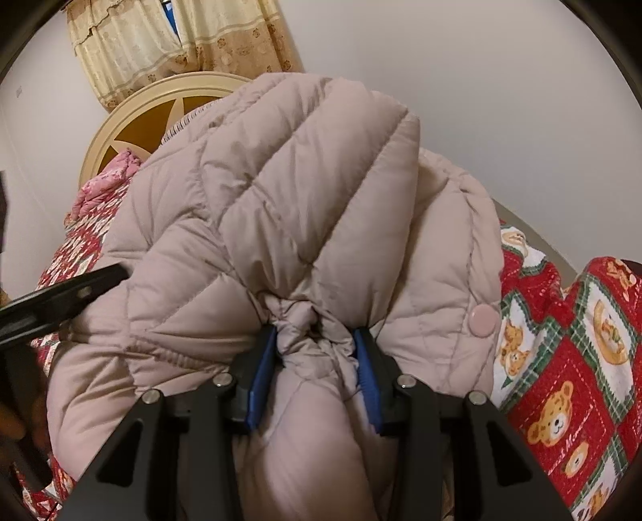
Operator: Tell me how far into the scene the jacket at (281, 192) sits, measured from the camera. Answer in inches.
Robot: Roughly 3.7 inches.
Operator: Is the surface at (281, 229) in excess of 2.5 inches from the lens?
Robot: Yes
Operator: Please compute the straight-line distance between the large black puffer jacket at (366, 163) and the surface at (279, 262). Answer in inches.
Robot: This image doesn't seem to have a large black puffer jacket in it.
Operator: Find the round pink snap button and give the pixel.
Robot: (484, 320)
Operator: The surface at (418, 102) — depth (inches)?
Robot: It's about 42.5 inches away.
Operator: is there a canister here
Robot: No
